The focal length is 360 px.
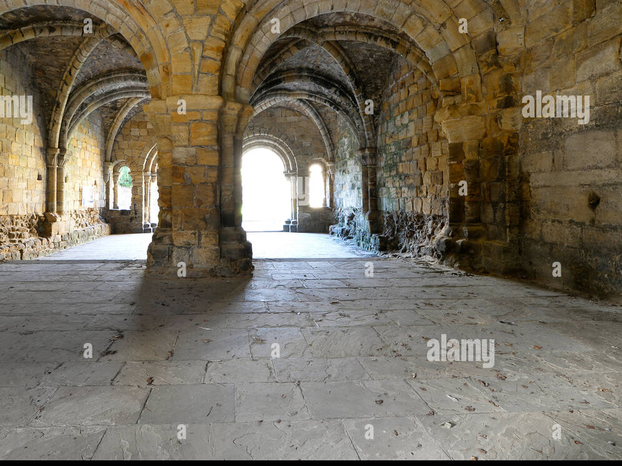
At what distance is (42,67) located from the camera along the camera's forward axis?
714 centimetres

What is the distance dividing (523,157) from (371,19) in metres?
3.73

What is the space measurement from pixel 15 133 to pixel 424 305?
26.9 ft

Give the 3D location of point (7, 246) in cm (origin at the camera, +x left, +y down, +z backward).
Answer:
(556, 25, -611)

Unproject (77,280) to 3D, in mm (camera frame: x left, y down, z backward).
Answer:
(2521, 507, -3681)

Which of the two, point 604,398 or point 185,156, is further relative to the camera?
point 185,156

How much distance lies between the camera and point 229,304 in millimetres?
3000

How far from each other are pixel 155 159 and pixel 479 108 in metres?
11.4

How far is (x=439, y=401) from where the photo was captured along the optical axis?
5.31 ft

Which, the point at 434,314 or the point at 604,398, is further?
the point at 434,314

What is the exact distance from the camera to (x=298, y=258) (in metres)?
5.80

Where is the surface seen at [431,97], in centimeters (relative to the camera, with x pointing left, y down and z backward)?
(-210, -241, -657)

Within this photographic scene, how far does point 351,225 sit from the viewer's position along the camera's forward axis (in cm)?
1035

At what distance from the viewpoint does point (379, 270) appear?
186 inches

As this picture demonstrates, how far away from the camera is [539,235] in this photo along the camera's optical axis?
4.14 m

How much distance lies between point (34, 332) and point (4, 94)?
6586 millimetres

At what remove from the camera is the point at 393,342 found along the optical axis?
2.28m

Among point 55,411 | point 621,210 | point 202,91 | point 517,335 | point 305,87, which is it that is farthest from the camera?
point 305,87

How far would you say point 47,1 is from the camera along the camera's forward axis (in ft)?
13.7

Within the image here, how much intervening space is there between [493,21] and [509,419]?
4428 mm

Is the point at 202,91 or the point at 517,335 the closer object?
the point at 517,335

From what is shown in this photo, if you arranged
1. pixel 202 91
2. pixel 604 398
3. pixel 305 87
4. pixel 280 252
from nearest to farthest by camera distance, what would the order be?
pixel 604 398
pixel 202 91
pixel 280 252
pixel 305 87

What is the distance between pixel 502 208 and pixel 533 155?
661 millimetres
